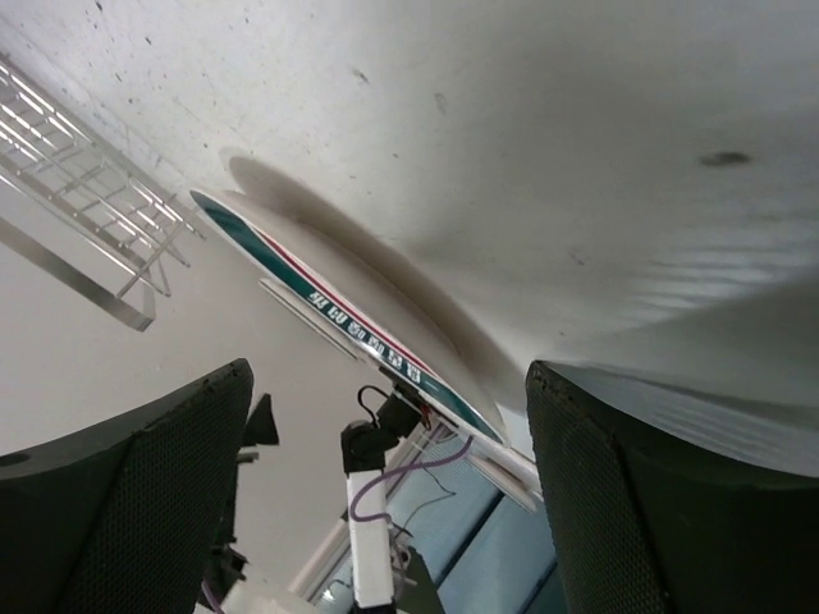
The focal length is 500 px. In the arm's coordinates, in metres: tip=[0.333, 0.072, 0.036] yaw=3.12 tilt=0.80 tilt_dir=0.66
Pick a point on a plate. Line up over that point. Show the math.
Plate: pixel (367, 303)
Where the gripper would land: (413, 340)
Gap right in the picture ~ -0.015 m
Gap up in the picture ~ 0.010 m
Picture right, in the arm's axes = (cos(yaw), sin(yaw)) = (cos(3.12), sin(3.12)) = (-1.000, 0.022)
Picture up, in the arm's axes = (-sin(yaw), cos(yaw)) = (-0.022, -1.000)
Move = gap right * picture right + gap up * picture up = -0.015 * (-1.000, 0.022) + 0.010 * (-0.022, -1.000) = (0.015, -0.010) m
New position = tip + move = (0.333, 0.072) + (0.015, -0.010) = (0.348, 0.062) m
Distance to move = sqrt(0.015**2 + (-0.010)**2) = 0.018 m
Lined up before the move (within 0.02 m)? 0.018 < 0.02, so yes
